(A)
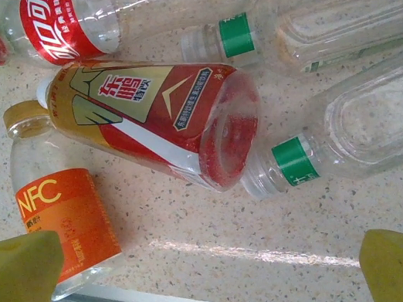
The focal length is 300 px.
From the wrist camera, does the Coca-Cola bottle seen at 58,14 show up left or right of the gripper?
left
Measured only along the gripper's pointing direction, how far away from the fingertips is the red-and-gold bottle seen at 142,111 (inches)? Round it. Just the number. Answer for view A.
3
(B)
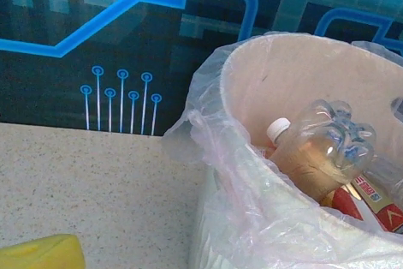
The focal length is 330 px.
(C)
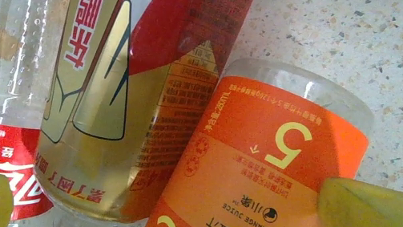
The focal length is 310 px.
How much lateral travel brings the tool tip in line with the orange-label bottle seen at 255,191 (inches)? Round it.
right 1
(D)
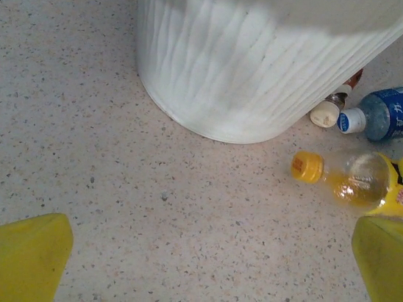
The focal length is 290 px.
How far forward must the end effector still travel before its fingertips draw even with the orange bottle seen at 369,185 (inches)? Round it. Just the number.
6
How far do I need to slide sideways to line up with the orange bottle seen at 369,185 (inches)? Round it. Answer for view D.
right 6
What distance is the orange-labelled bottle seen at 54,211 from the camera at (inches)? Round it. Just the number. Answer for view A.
9
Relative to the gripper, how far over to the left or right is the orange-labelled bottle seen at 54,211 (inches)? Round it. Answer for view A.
left 4
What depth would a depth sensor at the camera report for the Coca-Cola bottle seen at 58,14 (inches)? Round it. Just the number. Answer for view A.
8
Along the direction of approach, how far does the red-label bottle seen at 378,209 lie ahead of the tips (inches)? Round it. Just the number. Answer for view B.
7
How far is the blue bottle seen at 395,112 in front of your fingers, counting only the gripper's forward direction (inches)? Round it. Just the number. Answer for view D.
10
